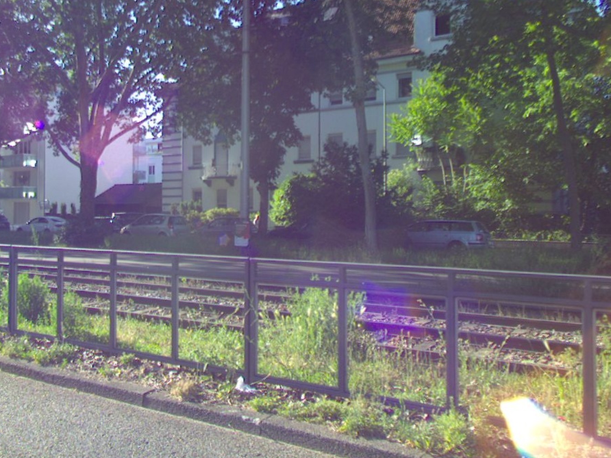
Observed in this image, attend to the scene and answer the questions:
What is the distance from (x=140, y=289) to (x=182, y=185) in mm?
39155

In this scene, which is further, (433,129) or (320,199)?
(433,129)

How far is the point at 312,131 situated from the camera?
46089mm

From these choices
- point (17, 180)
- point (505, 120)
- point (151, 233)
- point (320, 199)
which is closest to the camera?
point (320, 199)

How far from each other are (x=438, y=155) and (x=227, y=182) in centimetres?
1541

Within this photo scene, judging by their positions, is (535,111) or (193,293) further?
(535,111)

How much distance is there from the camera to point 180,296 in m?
11.9

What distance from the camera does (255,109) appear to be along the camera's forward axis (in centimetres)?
2926

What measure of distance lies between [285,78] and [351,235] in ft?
26.4

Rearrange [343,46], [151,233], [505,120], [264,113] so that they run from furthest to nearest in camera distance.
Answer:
[505,120] → [151,233] → [264,113] → [343,46]

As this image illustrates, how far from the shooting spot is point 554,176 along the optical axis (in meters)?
39.7

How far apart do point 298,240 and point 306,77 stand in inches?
312

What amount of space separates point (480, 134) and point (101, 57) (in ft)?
64.1

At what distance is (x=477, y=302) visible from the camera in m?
11.9

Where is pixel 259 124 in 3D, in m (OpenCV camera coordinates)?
(-1.96, -4.38, 29.46)

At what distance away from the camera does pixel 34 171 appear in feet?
196

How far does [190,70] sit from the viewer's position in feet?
105

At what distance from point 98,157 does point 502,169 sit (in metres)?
20.1

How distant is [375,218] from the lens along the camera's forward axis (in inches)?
887

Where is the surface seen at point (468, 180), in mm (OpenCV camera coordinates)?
(8953, -2746, 41403)

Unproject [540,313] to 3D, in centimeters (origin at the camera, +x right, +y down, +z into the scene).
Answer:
(307, 110, 1014)

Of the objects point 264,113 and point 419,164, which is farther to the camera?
point 419,164

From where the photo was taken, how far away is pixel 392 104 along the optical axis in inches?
1711
